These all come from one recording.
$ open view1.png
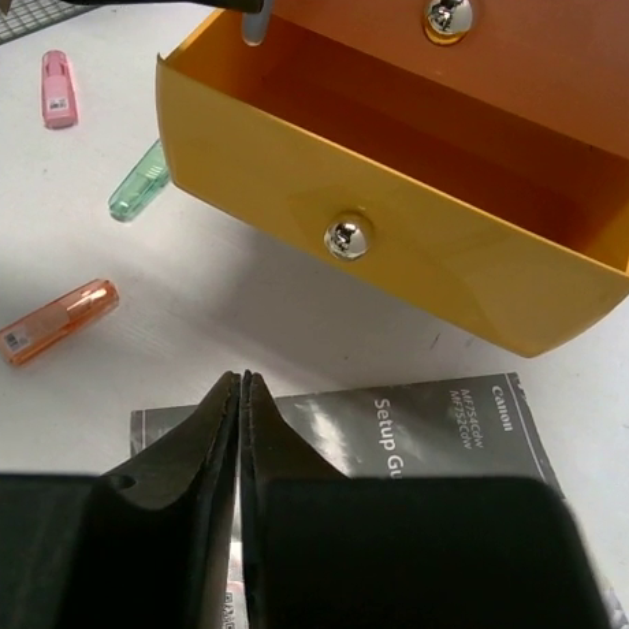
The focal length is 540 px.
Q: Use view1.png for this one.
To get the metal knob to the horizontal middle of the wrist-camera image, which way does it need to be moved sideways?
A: Left
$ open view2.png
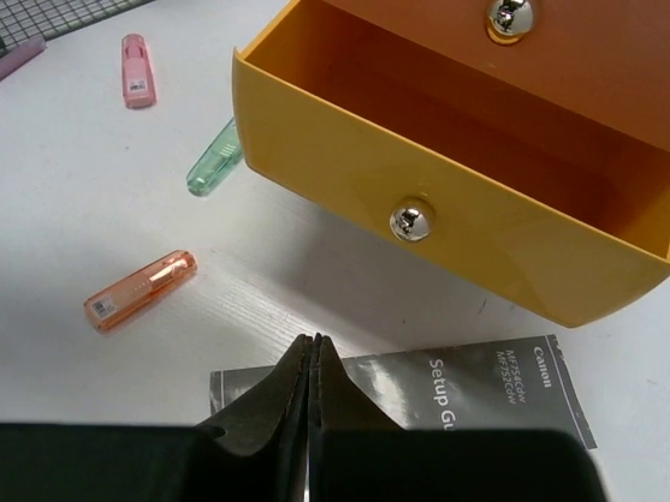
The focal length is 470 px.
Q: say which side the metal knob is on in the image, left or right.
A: Right
